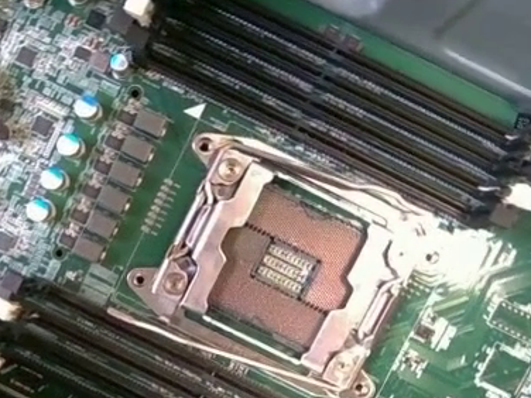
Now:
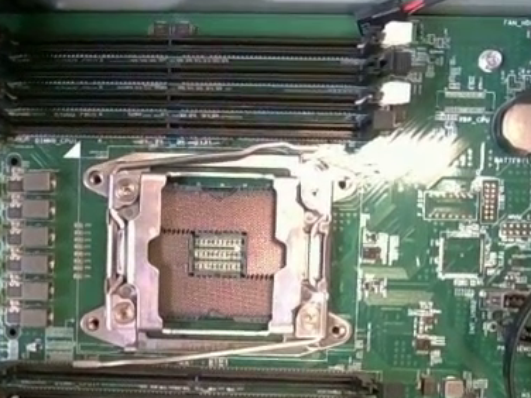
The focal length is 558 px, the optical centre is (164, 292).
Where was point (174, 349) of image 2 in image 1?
[204, 337]
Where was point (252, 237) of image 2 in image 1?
[324, 268]
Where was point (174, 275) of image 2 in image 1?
[236, 270]
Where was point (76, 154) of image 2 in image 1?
[197, 114]
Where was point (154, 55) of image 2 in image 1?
[313, 55]
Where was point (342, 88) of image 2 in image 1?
[472, 168]
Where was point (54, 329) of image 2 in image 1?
[100, 268]
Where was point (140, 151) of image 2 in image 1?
[258, 139]
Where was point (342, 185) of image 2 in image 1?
[429, 258]
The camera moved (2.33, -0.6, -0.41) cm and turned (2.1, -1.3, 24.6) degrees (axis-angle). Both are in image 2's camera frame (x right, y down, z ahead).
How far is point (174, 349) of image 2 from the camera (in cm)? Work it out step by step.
Match in image 1: (204, 337)
Lens distortion: small
With the camera's turn undone = (204, 337) rotated by (-2.1, 1.3, -24.6) degrees = (236, 334)
Shift in x = 236 - 174 = 62 px
Pixels from centre = 236 - 164 = 72 px
Depth = (focal length * move right - pixels from centre * move ahead) / shift = (558 * 2.33 - 72 * (-0.41)) / 62 = (1300.14 - (-29.52)) / 62 = 1329.66 / 62 = 21.4 cm
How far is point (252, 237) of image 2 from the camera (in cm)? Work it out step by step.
Match in image 1: (324, 268)
Lens distortion: small
With the camera's turn undone = (324, 268) rotated by (-2.1, 1.3, -24.6) degrees = (317, 220)
Shift in x = 317 - 252 = 65 px
Pixels from centre = 317 - 164 = 153 px
Depth = (focal length * move right - pixels from centre * move ahead) / shift = (558 * 2.33 - 153 * (-0.41)) / 65 = (1300.14 - (-62.73)) / 65 = 1362.87 / 65 = 21.0 cm
